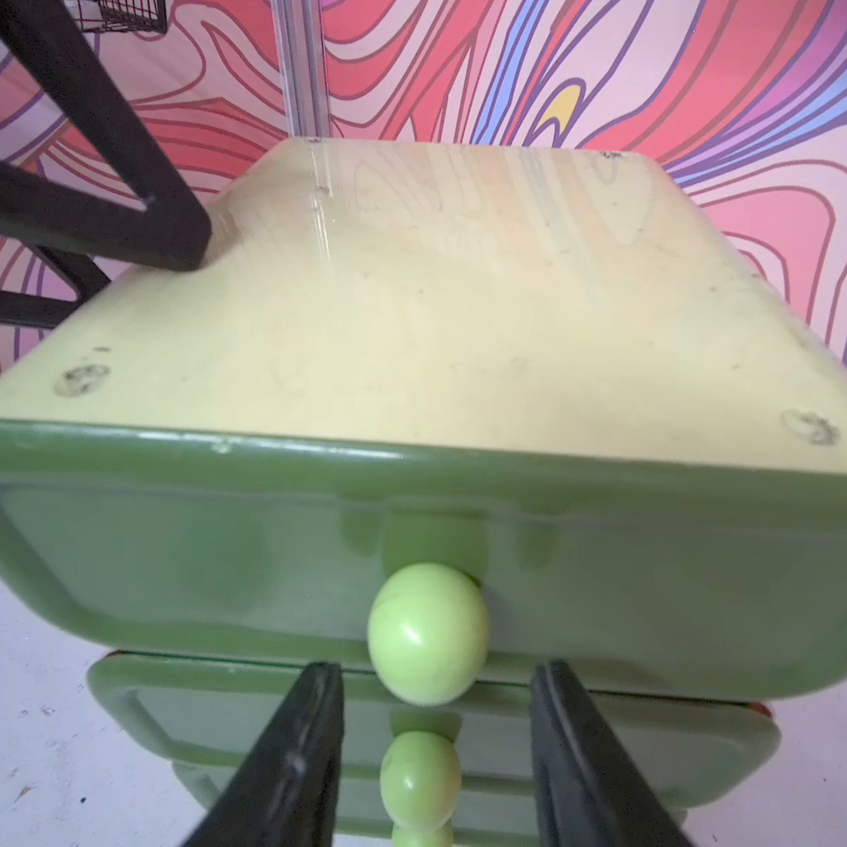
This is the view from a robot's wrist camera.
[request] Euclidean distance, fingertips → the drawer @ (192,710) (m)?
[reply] 0.079
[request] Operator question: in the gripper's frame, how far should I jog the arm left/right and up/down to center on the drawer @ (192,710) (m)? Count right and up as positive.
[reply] -0.068, -0.035
